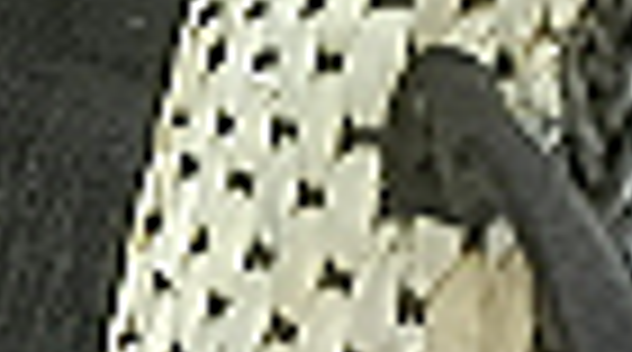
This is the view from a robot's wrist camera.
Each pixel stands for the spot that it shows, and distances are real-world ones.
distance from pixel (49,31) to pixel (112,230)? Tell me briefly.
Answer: It comes to 5.2 in.
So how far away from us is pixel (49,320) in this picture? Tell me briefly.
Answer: Around 20.8 in.
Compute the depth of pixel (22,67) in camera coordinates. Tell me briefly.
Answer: It's about 20.3 in away.
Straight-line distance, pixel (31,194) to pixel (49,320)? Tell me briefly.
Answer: The distance is about 3.2 in.
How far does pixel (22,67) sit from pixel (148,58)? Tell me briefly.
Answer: Just about 3.1 in.
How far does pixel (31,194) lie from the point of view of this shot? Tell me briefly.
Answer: About 20.4 in from the camera.
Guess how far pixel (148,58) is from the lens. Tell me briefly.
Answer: Depth: 21.8 in.
